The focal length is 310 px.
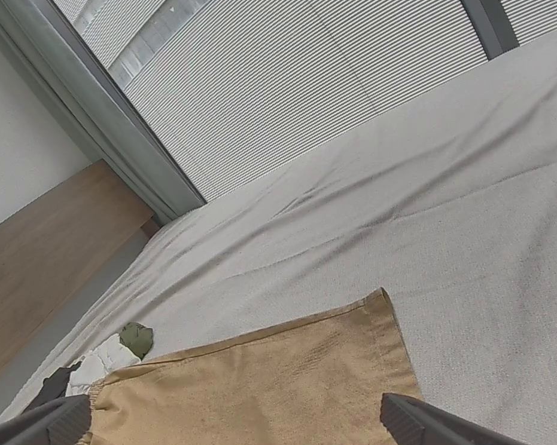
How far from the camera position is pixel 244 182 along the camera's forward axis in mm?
1412

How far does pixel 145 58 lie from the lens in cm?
122.4

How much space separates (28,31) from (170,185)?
101.3 centimetres

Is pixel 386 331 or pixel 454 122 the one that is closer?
pixel 386 331

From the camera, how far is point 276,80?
1.166 metres

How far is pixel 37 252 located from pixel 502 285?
1.317 metres

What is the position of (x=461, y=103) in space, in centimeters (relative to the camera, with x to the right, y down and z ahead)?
(42.3, -27.2, 64.6)

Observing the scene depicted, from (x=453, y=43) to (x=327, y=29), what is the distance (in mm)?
451

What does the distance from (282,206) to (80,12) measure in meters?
1.427

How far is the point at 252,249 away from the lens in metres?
0.632

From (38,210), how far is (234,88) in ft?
3.106

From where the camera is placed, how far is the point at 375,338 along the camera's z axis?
0.934 ft

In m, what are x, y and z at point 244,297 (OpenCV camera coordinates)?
(-0.055, 0.123, 0.494)

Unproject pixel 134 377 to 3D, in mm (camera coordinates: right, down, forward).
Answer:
(-223, 246, 420)

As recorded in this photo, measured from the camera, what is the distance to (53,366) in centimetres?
71.7

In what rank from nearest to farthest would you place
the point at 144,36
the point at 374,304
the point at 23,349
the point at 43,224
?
1. the point at 374,304
2. the point at 23,349
3. the point at 43,224
4. the point at 144,36

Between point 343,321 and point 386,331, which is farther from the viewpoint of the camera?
point 343,321

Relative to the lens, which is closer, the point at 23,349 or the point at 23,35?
the point at 23,349

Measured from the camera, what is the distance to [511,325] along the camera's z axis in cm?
21.2

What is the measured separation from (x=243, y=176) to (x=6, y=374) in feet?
4.034

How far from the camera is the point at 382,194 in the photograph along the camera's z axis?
51.3cm

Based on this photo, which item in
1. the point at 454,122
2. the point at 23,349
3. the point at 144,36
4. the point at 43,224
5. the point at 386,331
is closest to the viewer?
the point at 386,331

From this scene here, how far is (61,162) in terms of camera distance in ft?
4.111
